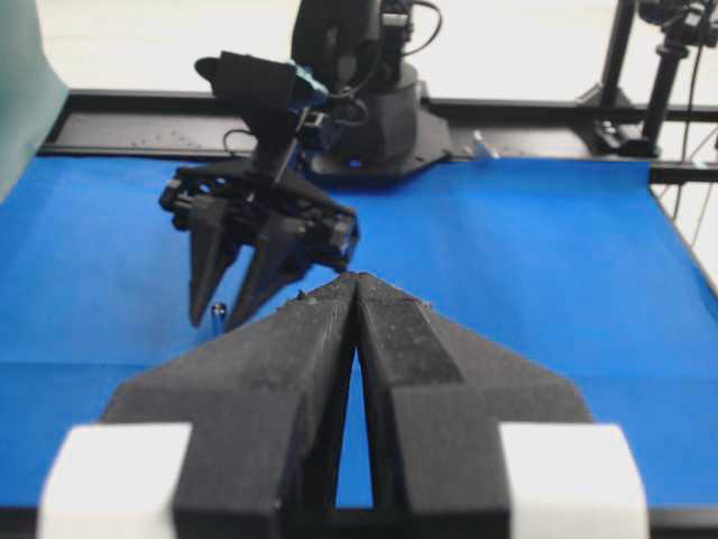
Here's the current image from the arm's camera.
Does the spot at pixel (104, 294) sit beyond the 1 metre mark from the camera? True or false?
False.
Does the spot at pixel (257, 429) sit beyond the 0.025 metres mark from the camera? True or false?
True.
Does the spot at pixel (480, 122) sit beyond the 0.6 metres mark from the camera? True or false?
True.
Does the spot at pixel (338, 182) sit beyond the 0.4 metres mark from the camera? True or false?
True.
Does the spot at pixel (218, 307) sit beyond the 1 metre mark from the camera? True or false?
False.
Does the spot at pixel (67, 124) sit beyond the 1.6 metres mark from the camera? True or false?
False.
